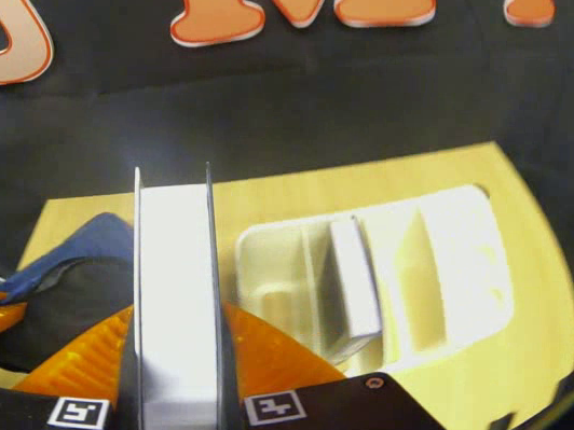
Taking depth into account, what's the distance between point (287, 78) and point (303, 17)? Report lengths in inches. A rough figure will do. 5
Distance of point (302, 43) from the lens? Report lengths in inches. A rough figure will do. 17
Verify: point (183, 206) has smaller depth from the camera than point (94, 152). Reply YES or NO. YES.
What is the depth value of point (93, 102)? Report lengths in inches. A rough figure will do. 18
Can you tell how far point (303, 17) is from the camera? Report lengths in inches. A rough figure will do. 16
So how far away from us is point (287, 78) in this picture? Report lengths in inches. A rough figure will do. 20
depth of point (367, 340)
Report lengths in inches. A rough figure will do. 13
